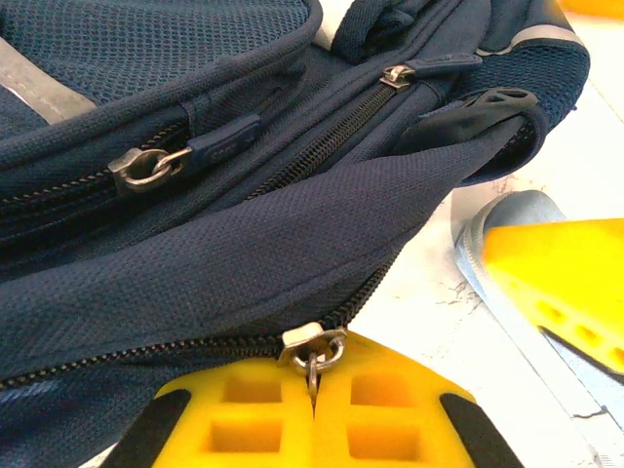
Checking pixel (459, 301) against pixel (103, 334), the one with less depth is pixel (103, 334).
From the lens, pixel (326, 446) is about 2.0 inches away.
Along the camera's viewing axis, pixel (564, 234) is 5.3 inches out.
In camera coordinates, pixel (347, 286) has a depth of 3.0 inches.
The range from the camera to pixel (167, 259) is 2.4 inches.
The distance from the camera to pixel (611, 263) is 4.9 inches.
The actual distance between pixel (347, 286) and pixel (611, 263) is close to 4.1 inches.
